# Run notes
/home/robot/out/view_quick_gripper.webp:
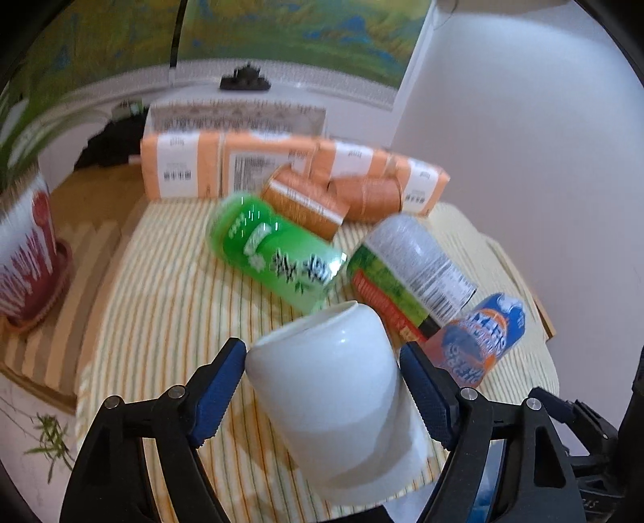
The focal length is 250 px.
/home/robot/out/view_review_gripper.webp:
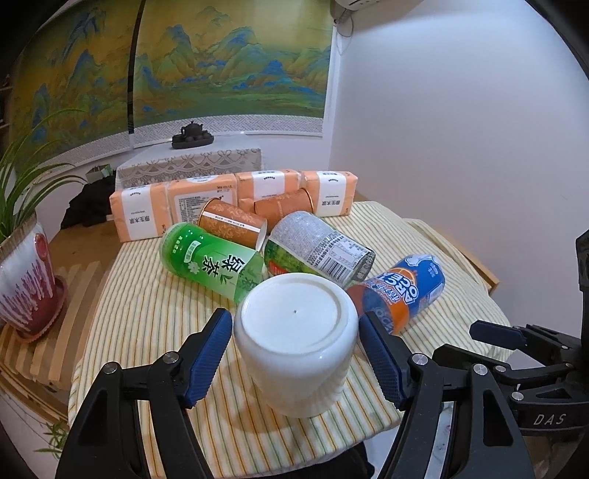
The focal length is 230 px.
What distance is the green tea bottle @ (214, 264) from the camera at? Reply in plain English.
Close to 21.5 centimetres.

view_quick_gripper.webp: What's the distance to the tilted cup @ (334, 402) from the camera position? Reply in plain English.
Estimated at 8.4 centimetres.

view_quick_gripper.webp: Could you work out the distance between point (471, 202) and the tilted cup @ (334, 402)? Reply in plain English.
Around 123.7 centimetres, point to point.

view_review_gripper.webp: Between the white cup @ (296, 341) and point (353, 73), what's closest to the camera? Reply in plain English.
The white cup @ (296, 341) is closer to the camera.

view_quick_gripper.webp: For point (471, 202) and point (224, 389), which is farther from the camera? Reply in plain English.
Farther: point (471, 202)

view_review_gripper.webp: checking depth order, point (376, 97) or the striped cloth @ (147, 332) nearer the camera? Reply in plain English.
the striped cloth @ (147, 332)

